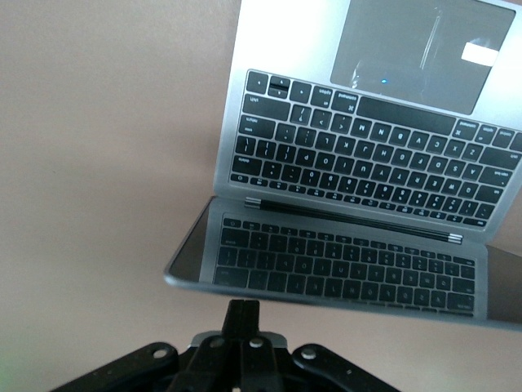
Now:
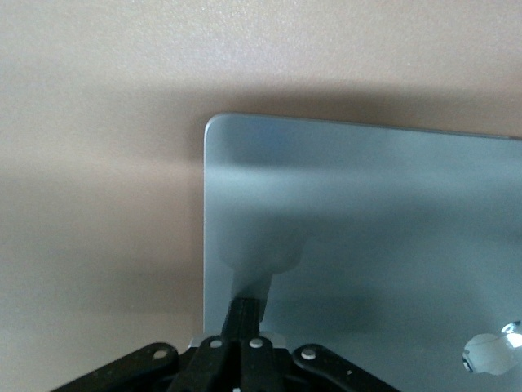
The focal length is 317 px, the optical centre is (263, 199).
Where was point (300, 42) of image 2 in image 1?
out of view
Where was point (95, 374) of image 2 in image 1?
on the gripper
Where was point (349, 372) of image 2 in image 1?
on the gripper
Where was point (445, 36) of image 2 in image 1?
out of view
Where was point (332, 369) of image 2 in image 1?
on the gripper
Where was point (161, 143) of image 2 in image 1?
out of view
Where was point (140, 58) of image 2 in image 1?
out of view
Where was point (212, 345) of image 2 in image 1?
on the gripper
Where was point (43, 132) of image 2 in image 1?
out of view
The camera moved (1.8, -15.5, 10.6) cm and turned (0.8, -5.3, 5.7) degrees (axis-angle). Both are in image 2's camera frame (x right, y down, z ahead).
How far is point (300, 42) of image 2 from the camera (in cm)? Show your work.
Same point in image 1: out of view, so can't triangulate
Depth by eye: about 12.2 cm
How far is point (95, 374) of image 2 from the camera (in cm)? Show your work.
Same point in image 1: it moves with the camera, so can't triangulate
Depth by eye: about 9.8 cm
